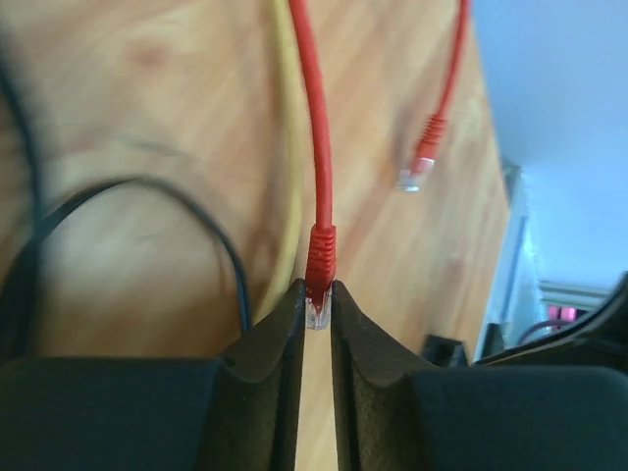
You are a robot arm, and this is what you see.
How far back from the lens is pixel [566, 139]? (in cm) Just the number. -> 43.1
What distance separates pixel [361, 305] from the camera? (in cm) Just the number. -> 19.7
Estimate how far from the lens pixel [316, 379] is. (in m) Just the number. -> 0.170
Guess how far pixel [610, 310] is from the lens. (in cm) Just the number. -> 20.7
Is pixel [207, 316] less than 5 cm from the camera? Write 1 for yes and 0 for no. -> 0
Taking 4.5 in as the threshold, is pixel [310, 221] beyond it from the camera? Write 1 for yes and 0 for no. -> 1
